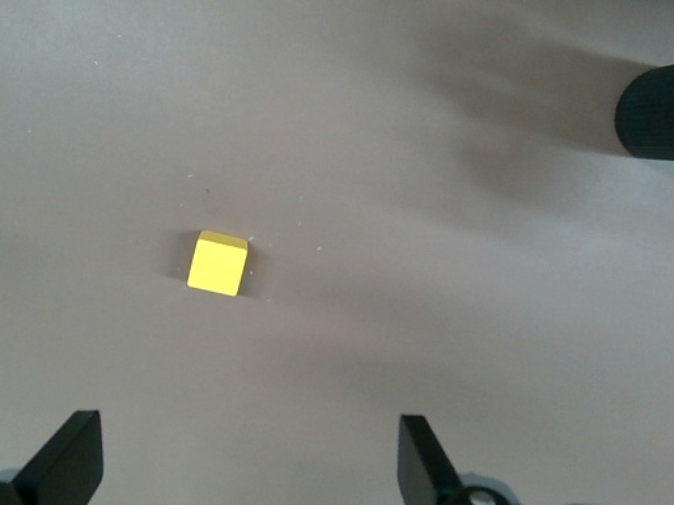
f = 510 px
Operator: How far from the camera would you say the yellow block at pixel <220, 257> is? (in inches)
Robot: Roughly 19.4 inches from the viewpoint.
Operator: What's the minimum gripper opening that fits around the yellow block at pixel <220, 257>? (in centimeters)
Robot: I'd estimate 4.8 centimeters.
